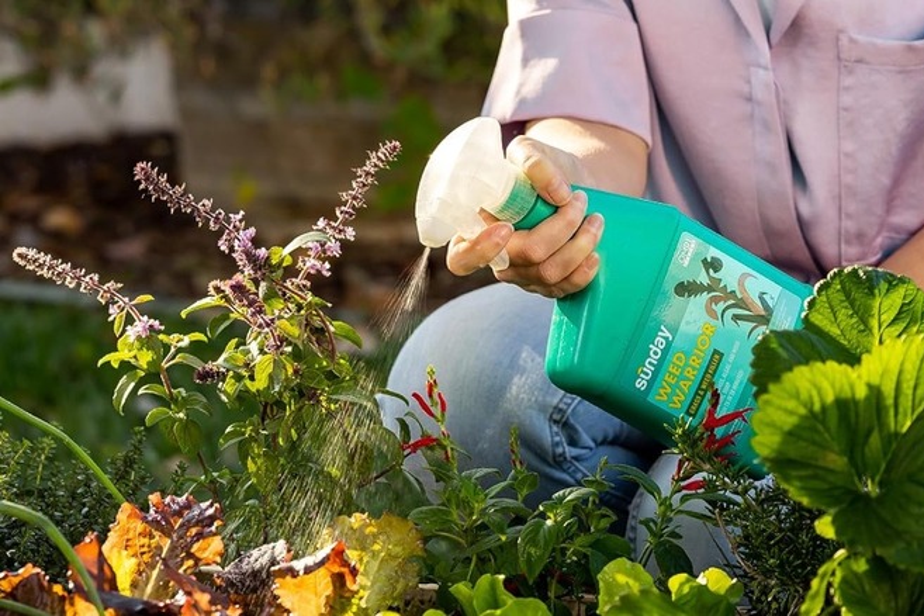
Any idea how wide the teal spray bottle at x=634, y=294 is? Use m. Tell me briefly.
Best guess: 0.13 meters.
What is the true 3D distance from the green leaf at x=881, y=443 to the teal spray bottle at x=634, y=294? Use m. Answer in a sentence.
It comes to 0.35 meters.
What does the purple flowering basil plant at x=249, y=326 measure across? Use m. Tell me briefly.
About 0.21 meters.
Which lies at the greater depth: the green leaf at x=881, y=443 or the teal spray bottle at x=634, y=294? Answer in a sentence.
The teal spray bottle is further.
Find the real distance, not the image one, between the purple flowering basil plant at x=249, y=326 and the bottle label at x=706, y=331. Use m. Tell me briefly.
Approximately 0.27 meters.
